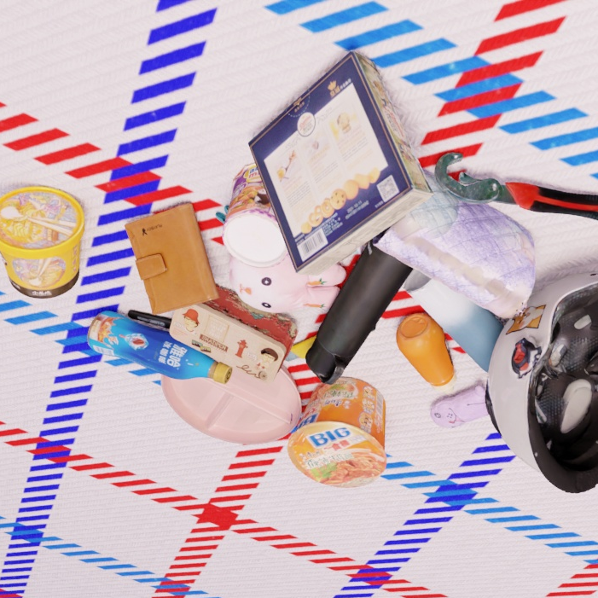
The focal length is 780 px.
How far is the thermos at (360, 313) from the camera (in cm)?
104.4
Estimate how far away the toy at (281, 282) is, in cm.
106.4
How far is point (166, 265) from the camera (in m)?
1.034
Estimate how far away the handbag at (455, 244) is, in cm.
93.2
